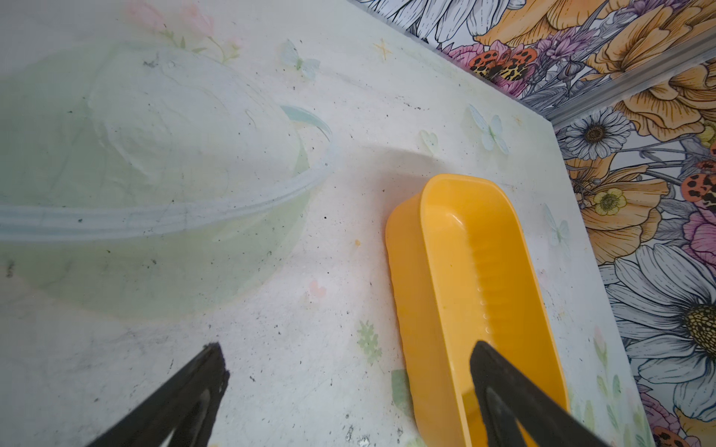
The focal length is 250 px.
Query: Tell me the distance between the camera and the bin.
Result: 12.5 inches.
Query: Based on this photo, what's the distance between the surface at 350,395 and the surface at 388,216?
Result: 6.3 inches.
